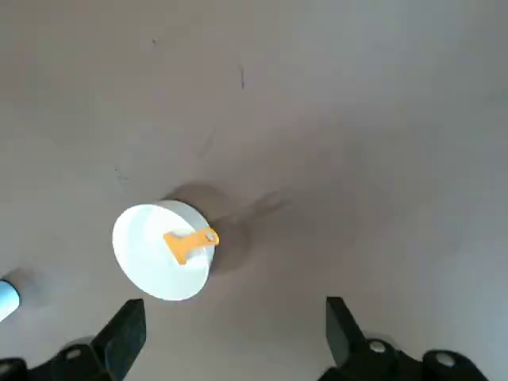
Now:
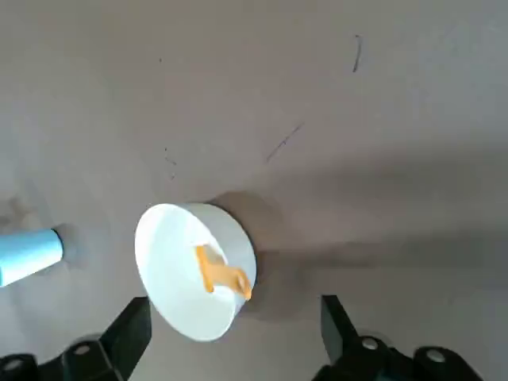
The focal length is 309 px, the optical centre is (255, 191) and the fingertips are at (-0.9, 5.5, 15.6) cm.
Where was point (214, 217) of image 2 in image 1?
[175, 204]
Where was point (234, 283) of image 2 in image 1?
[204, 239]
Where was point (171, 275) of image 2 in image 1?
[149, 263]
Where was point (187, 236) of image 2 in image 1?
[155, 229]
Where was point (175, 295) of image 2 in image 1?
[156, 276]
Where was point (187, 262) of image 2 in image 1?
[159, 250]
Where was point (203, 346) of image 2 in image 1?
[185, 307]
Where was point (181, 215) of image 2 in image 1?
[148, 211]
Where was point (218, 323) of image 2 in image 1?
[196, 282]
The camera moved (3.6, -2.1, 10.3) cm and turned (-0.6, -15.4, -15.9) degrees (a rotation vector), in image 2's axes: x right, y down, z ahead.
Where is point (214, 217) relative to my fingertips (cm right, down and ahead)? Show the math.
In image 1: (175, 204)
Lens distortion: small
Without the rotation = (175, 204) rotated by (0.6, 15.4, 15.9) degrees = (259, 190)
Parallax in x = 259 - 214 = 45 px
Pixels from centre = 259 - 255 = 4 px
Depth = (focal length × move right - pixels from centre × move ahead) / parallax = (309 × 3.6 - 4 × 10.3) / 45 = (1112.4 - 41.2) / 45 = 1071.2 / 45 = 23.8 cm
Right of the camera = (x - centre x) × depth / focal length = (214 - 255) × 23.8 / 309 = -3.2 cm
Down from the camera = (y - centre y) × depth / focal length = (217 - 191) × 23.8 / 309 = 2.0 cm
Offset = (right, down, depth) - fingertips = (-3.2, 2.0, 23.8) - (-0.9, 5.5, 15.6) = (-2.3, -3.5, 8.2) cm
If I closed now, would that point be between the fingertips? no
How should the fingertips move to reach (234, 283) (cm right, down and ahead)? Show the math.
In image 1: (204, 239)
Lens distortion: small
Without the rotation = (204, 239) rotated by (0.6, 15.4, 15.9) degrees = (276, 231)
Parallax in y = 231 - 283 = -52 px
Pixels from centre = 231 - 191 = 40 px
Depth = (focal length × move down - pixels from centre × move ahead) / parallax = (309 × (-2.1) - 40 × 10.3) / (-52) = (-648.9 - 412) / (-52) = -1060.9 / (-52) = 20.4 cm
Right of the camera = (x - centre x) × depth / focal length = (234 - 255) × 20.4 / 309 = -1.4 cm
Down from the camera = (y - centre y) × depth / focal length = (283 - 191) × 20.4 / 309 = 6.1 cm
Offset = (right, down, depth) - fingertips = (-1.4, 6.1, 20.4) - (-0.9, 5.5, 15.6) = (-0.5, 0.6, 4.8) cm
If I closed now, would that point be between the fingertips? no
